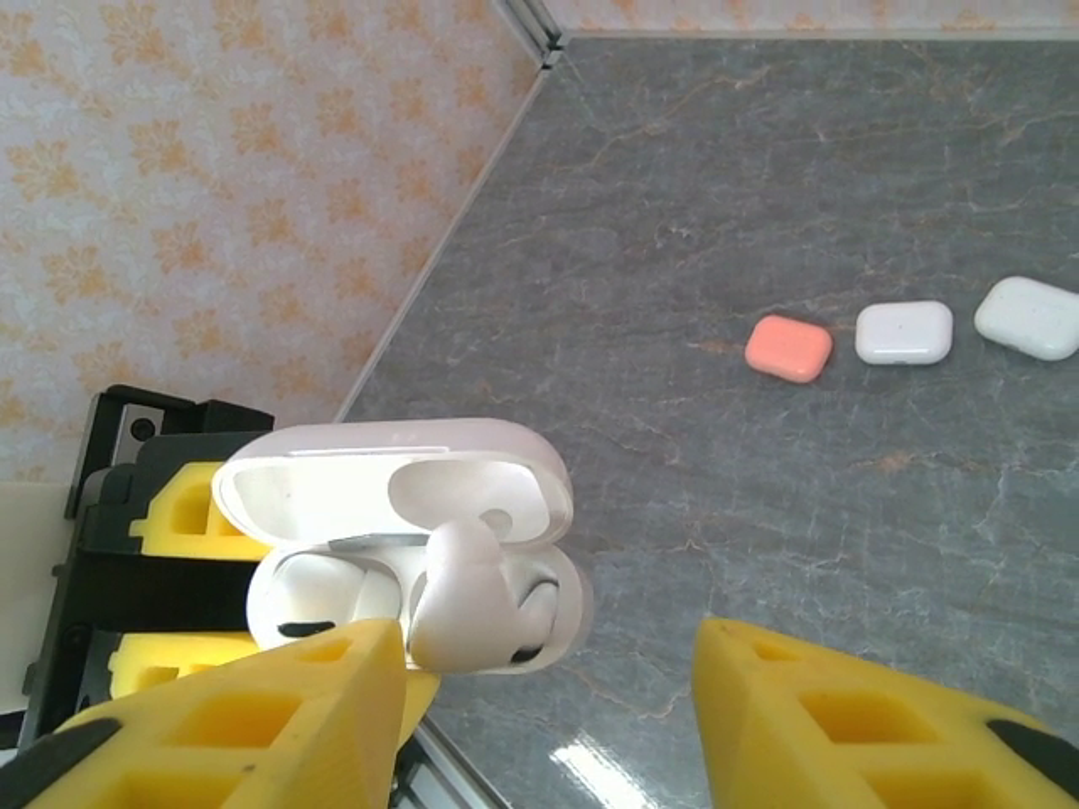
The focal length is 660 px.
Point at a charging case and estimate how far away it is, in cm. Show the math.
Location: (354, 492)
Edges: (396, 421), (404, 635)
Size in pixels = √((404 − 396)² + (635 − 421)²) = 214 px
Physical size ≈ 3.5 cm
Depth = focal length × physical size ÷ size in pixels = 660 × 3.5 ÷ 214 = 10.8 cm
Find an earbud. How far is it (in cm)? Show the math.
Location: (481, 619)
Edges: (423, 588), (555, 615)
Size in pixels = √((555 − 423)² + (615 − 588)²) = 135 px
Physical size ≈ 2.2 cm
Depth = focal length × physical size ÷ size in pixels = 660 × 2.2 ÷ 135 = 10.8 cm
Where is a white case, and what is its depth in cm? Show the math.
Location: (1029, 316)
Edges: (1020, 350), (1042, 283)
Size in pixels = √((1042 − 1020)² + (350 − 283)²) = 71 px
Physical size ≈ 4.5 cm
Depth = focal length × physical size ÷ size in pixels = 660 × 4.5 ÷ 71 = 41.8 cm
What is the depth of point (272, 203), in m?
0.716
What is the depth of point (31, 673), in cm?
15.1
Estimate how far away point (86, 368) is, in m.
0.646
